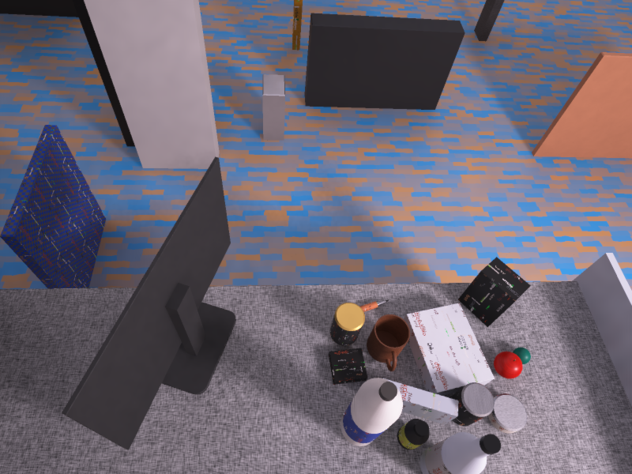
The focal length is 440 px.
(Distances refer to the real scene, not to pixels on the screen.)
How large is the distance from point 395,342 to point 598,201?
1806 millimetres

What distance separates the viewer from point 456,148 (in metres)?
2.455

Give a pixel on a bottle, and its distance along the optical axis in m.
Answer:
(459,454), 0.811 m

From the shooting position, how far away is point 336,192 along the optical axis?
86.73 inches

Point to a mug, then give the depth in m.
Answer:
(391, 336), 1.150 m

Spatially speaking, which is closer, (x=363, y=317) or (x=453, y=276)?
(x=363, y=317)

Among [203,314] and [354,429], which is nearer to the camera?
[354,429]

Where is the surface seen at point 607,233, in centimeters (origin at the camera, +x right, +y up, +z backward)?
(146.3, 1.8, -220.5)

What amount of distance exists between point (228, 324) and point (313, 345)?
0.223 m

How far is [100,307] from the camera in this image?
1.130m

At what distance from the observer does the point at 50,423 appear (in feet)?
3.190

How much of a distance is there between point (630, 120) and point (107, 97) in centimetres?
279.9

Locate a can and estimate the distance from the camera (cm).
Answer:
(347,324), 104.5 cm

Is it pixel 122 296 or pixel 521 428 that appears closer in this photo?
pixel 521 428

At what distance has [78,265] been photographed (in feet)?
5.598

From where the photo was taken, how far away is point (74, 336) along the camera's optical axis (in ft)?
3.557

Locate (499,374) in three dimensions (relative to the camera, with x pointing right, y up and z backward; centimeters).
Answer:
(46.0, -34.5, -110.1)

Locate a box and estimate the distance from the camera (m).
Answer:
[493, 291], 1.100 m

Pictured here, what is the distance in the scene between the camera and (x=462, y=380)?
1.046m

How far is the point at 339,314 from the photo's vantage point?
3.471 ft

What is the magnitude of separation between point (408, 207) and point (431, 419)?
51.21 inches
